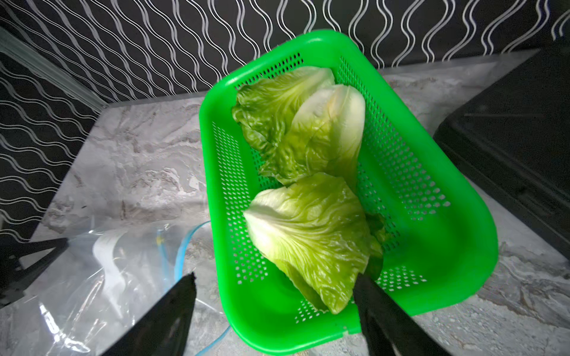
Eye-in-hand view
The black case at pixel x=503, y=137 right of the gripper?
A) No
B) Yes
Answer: B
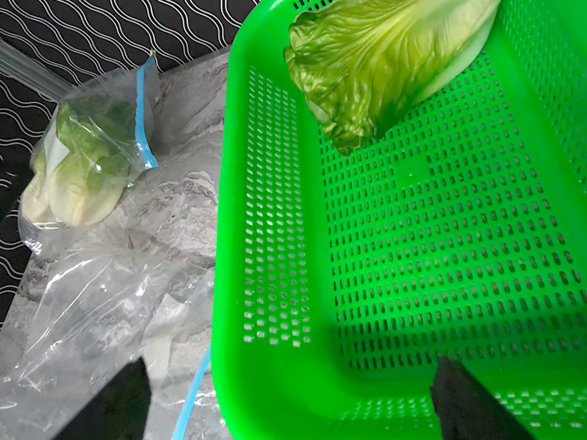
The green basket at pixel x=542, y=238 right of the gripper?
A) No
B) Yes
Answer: B
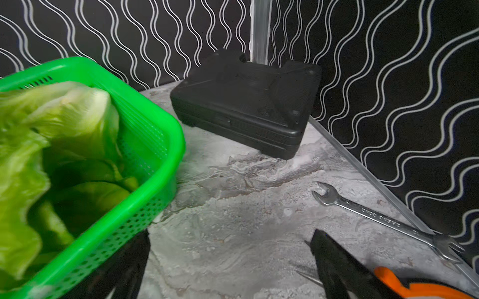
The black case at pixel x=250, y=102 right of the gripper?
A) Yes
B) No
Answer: A
